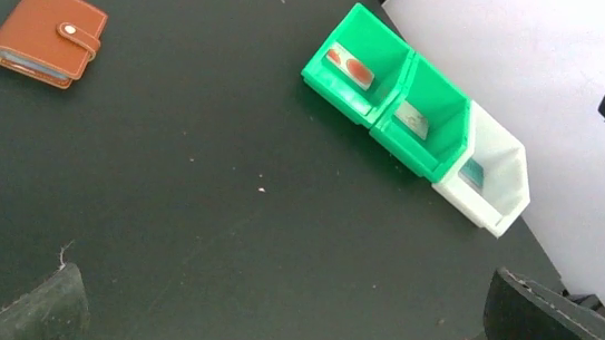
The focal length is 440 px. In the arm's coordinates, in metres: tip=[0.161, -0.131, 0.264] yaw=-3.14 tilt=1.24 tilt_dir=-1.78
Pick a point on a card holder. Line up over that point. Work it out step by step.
Card holder: pixel (46, 40)
Spot straight below the gripper: below the picture
Error right in the picture ≈ -0.118 m
Error up in the picture ≈ 0.295 m
Picture right, in the arm's axes = (cos(yaw), sin(yaw)) = (cos(-3.14), sin(-3.14)) = (-1.000, -0.002)
Picture up, in the arm's axes = (-sin(yaw), cos(yaw)) = (0.002, -1.000)
Move = error right × picture right + error up × picture up = -0.118 × (-1.000, -0.002) + 0.295 × (0.002, -1.000) = (0.119, -0.295) m
Target = tip + move = (0.161, -0.131) + (0.119, -0.295) = (0.280, -0.426) m
Length of the move = √(0.119² + (-0.295)²) = 0.318 m
Already lined up (within 0.02 m)? 0.318 ≥ 0.02, so no
